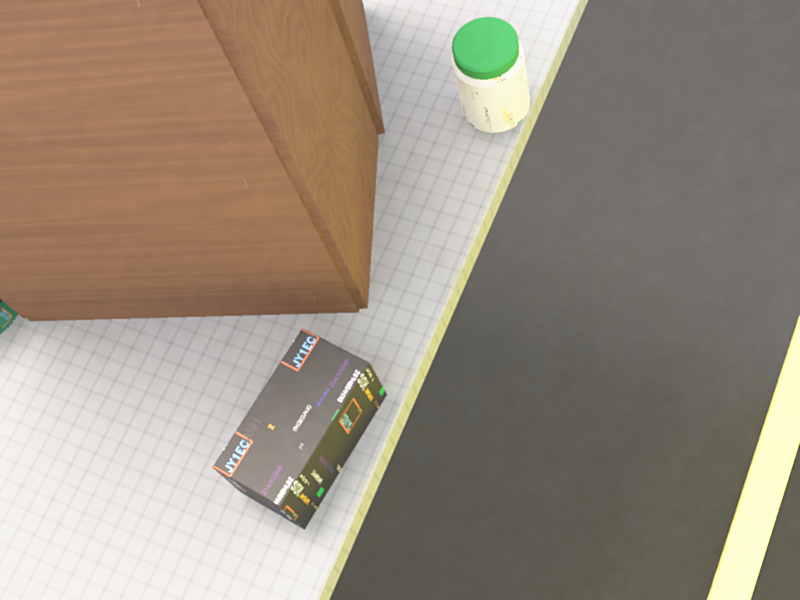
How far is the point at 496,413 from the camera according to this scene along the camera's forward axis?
6.283ft

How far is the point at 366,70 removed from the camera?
3.289 feet

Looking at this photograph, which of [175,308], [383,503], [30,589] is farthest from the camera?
[383,503]

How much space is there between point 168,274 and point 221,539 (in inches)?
8.47

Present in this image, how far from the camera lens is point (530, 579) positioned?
1.797m

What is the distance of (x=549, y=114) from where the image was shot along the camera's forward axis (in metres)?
2.129

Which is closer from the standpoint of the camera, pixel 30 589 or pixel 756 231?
pixel 30 589

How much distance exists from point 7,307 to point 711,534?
1.159m

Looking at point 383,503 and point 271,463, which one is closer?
point 271,463

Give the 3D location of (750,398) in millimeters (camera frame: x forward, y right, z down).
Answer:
(1851, 552, 155)

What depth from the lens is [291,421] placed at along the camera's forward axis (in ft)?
2.898

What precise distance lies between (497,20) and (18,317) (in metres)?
0.495

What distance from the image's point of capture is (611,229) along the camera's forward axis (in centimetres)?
201.4

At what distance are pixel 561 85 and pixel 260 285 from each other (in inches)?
52.06

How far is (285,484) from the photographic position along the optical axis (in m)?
0.864

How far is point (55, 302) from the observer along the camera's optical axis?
1.004 meters

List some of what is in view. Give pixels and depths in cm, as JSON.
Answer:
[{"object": "jar", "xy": [490, 74], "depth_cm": 96.0}]

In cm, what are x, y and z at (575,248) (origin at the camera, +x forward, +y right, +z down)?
(201.1, 30.0, -8.8)
